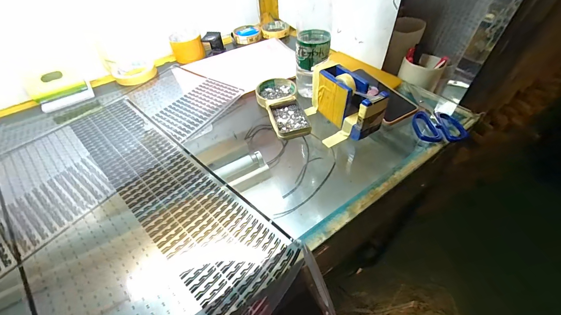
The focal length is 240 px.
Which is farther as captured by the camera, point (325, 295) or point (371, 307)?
point (371, 307)

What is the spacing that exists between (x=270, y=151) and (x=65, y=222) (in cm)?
44.9

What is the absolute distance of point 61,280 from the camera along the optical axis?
27.7cm

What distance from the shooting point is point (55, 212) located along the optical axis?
33.9cm

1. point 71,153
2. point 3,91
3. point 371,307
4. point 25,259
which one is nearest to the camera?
point 25,259

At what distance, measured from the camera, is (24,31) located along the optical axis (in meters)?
0.558

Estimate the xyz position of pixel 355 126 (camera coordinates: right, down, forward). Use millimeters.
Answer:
(120, -50, 388)

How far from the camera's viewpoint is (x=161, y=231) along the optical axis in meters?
0.313

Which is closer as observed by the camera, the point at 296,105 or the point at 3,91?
the point at 296,105

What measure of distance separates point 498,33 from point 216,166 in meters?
0.592

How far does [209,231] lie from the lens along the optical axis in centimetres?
30.8

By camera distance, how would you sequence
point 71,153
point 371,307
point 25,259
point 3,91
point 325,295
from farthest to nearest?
point 371,307 > point 3,91 > point 71,153 > point 25,259 > point 325,295

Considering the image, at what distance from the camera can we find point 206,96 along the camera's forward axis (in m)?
0.509

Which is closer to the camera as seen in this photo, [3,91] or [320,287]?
[320,287]

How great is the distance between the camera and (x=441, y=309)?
96.4 centimetres

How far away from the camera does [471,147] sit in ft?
2.931

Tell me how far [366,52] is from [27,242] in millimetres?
678

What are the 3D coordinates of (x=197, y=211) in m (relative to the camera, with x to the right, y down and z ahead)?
(-0.114, 0.074, 0.330)

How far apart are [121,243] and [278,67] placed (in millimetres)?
492

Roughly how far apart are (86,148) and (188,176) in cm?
21.2

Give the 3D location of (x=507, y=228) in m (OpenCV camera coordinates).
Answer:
(0.844, 0.264, 0.895)

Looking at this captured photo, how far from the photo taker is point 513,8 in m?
0.339

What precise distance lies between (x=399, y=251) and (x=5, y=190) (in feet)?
3.936
